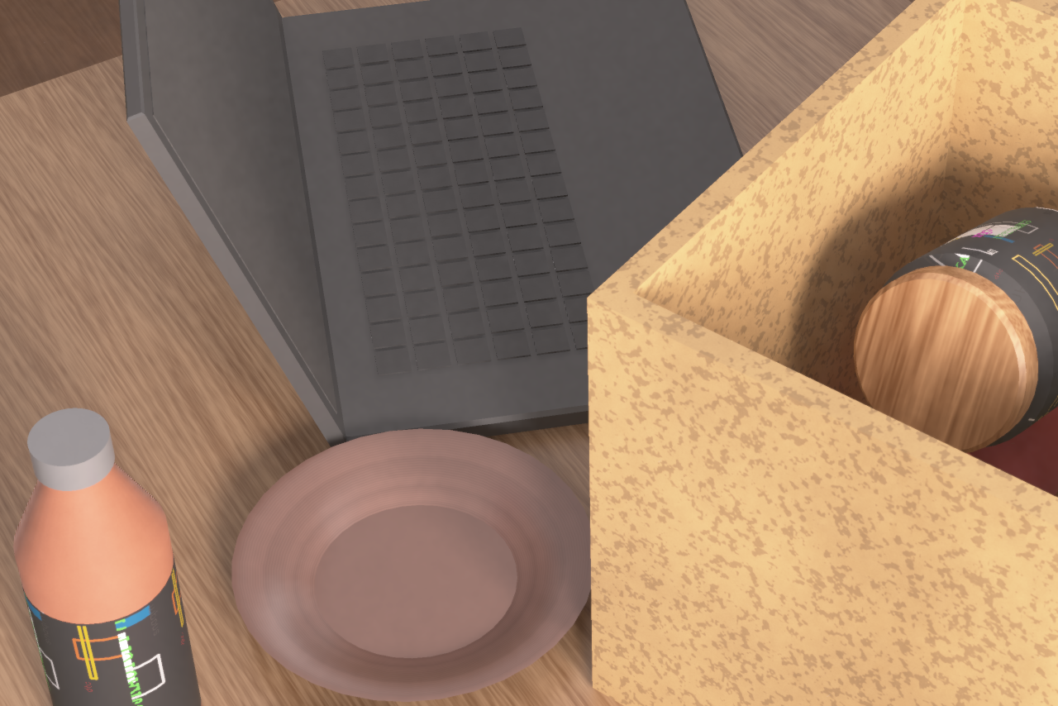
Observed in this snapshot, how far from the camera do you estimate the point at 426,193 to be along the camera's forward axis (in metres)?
1.231

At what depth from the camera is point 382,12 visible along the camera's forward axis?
135.0 cm

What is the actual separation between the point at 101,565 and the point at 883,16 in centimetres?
64.5

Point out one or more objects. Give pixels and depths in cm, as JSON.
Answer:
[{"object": "plate", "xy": [413, 565], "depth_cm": 105.7}, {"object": "bottle", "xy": [100, 574], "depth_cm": 89.2}]

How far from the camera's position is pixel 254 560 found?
1.046m

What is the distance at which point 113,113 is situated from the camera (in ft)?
4.292

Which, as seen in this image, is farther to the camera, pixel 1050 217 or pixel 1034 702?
pixel 1050 217

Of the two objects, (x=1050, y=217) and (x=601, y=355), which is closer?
(x=601, y=355)

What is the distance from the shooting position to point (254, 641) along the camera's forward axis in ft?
3.388

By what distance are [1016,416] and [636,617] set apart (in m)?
0.170

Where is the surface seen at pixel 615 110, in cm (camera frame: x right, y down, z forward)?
(4.6, -12.9, 127.9)

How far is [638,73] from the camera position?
51.25 inches

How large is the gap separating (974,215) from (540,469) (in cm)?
22.4

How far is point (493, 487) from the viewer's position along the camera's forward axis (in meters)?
1.081

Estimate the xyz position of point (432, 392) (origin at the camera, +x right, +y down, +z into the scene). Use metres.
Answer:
(-0.045, 0.018, 1.125)

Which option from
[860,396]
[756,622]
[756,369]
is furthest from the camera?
[860,396]

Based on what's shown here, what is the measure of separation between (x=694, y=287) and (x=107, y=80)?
0.536 m

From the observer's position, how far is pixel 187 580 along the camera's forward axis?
105.9cm
